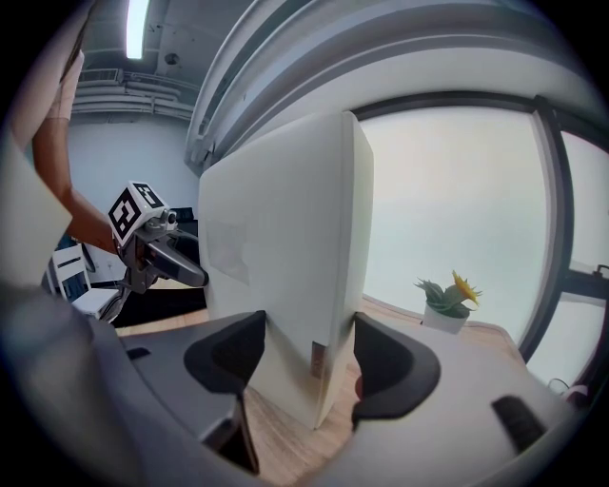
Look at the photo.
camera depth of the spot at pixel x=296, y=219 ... 3.2 inches
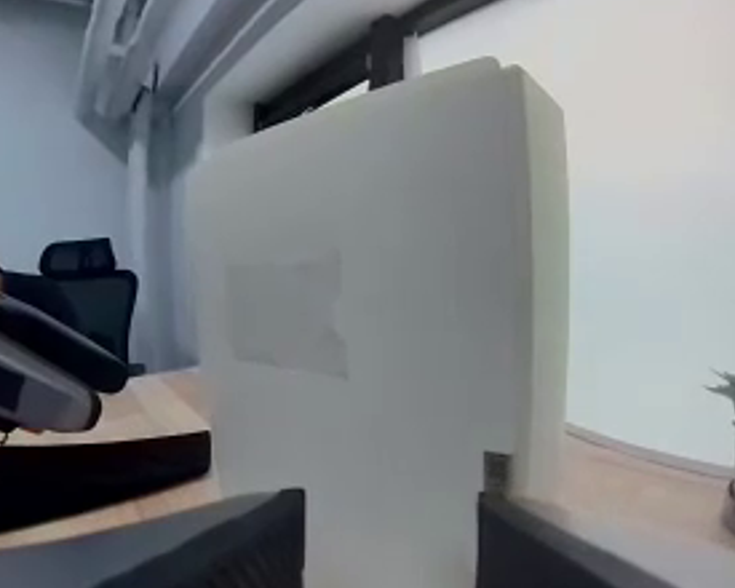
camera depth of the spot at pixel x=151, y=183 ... 87.6 inches
